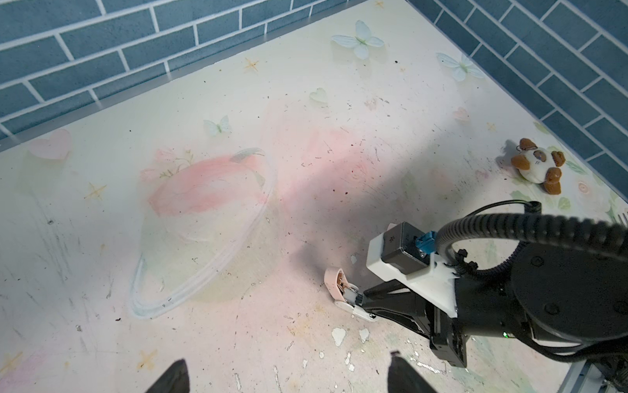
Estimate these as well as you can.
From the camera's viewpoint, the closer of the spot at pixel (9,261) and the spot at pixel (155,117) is the spot at pixel (9,261).
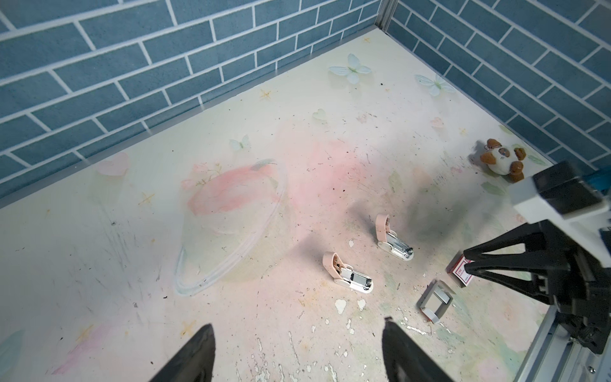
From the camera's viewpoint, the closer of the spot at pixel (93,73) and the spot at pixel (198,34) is the spot at pixel (93,73).
